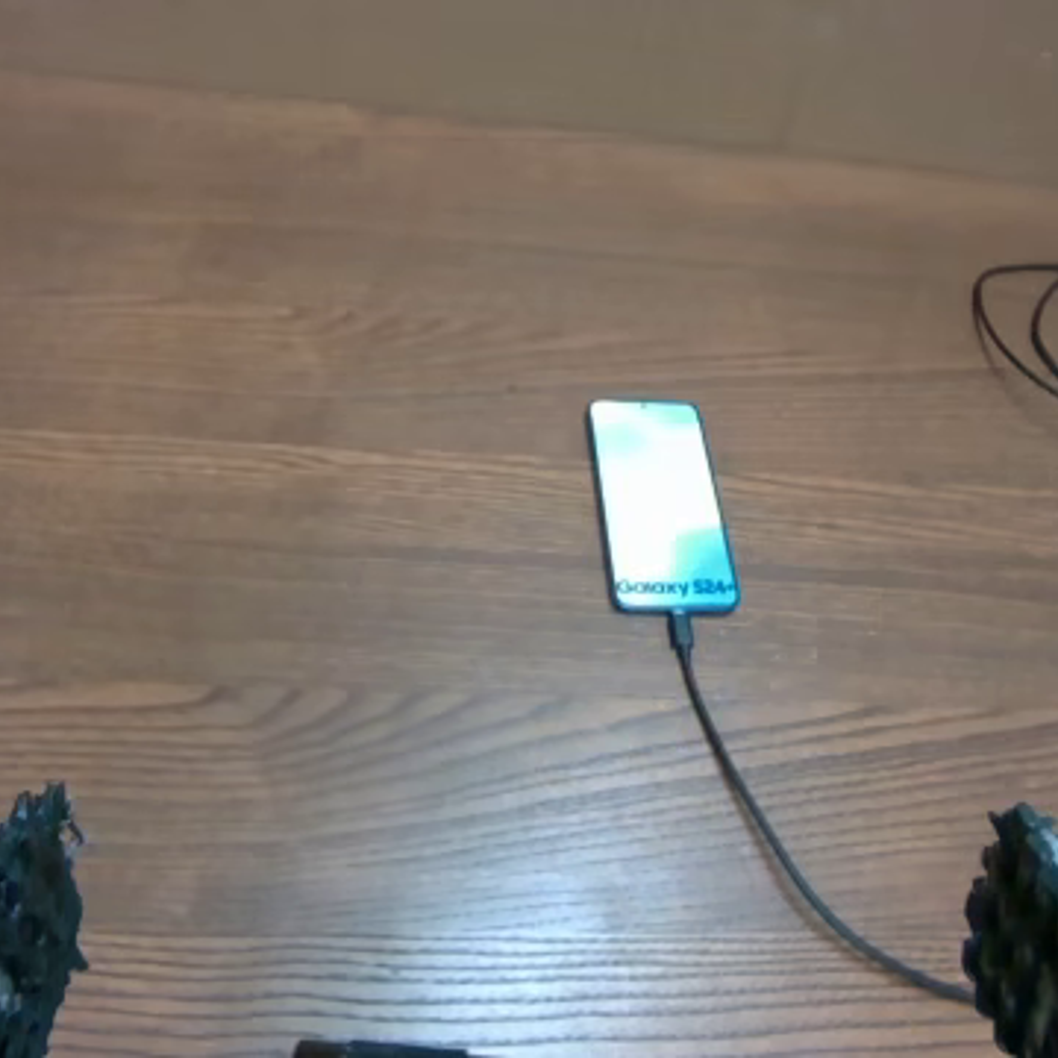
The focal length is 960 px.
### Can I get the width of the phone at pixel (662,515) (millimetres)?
77 millimetres

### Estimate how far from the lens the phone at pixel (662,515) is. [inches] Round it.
23 inches

